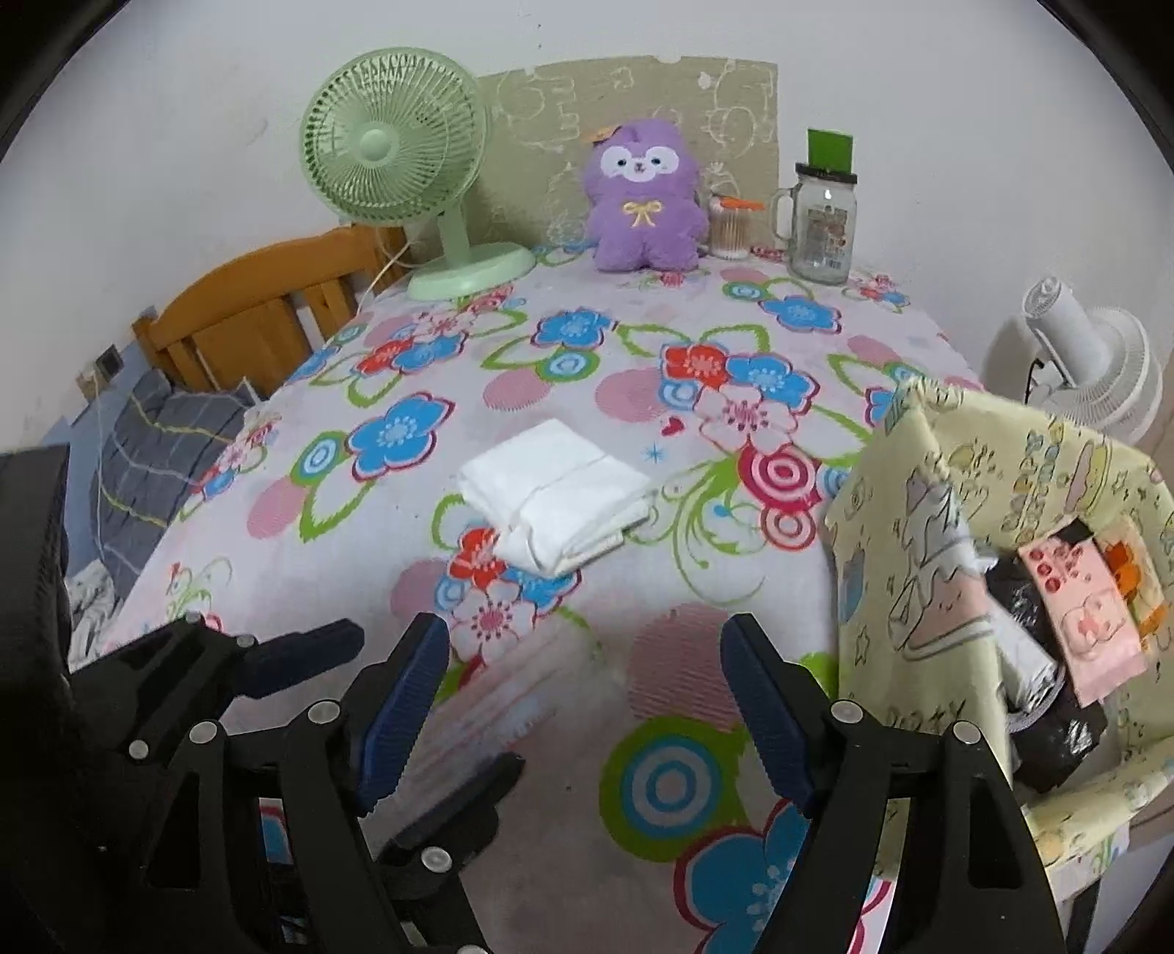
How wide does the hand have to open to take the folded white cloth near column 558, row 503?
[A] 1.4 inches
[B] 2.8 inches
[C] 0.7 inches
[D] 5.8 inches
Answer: B
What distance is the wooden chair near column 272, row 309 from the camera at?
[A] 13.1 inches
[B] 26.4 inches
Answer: B
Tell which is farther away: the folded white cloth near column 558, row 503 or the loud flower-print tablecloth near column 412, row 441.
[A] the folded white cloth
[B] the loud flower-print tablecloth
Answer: B
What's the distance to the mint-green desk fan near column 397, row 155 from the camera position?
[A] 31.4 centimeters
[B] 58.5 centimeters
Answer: A
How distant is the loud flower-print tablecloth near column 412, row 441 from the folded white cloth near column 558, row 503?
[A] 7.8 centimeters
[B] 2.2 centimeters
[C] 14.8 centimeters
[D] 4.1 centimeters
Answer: C
